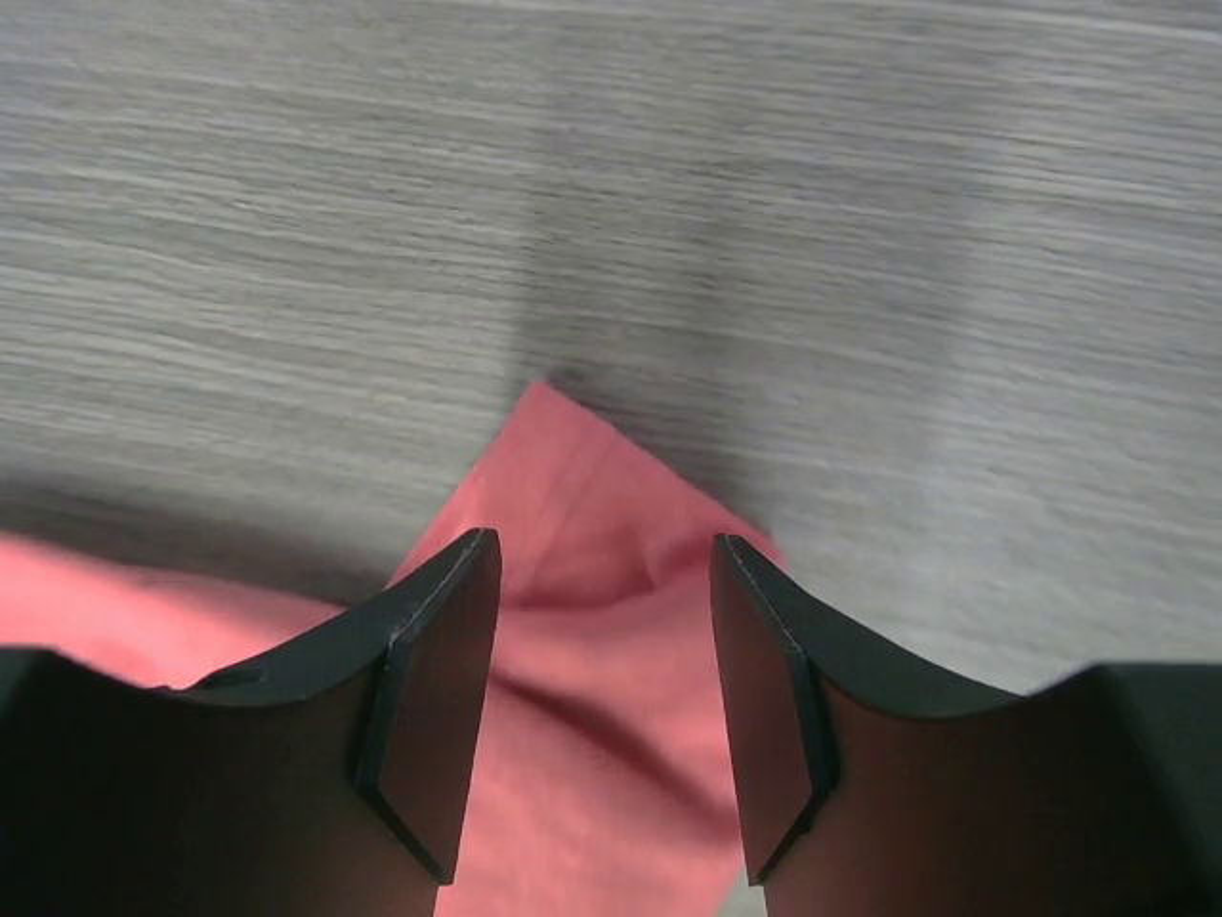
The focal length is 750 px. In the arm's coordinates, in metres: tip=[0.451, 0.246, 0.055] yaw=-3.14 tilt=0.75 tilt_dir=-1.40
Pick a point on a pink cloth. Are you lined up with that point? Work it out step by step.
Pink cloth: pixel (600, 810)
Where the gripper would land if lowered straight down: (616, 522)
Error right in the picture ≈ -0.001 m
Error up in the picture ≈ -0.063 m
Picture right, in the arm's axes = (cos(yaw), sin(yaw)) = (cos(-3.14), sin(-3.14)) = (-1.000, -0.002)
Picture up, in the arm's axes = (-sin(yaw), cos(yaw)) = (0.002, -1.000)
Move = error right × picture right + error up × picture up = -0.001 × (-1.000, -0.002) + (-0.063) × (0.002, -1.000) = (0.001, 0.063) m
Target = tip + move = (0.451, 0.246) + (0.001, 0.063) = (0.452, 0.309) m
Length of the move = √(0.001² + 0.063²) = 0.063 m
Lined up (within 0.02 m)? 0.063 ≥ 0.02, so no
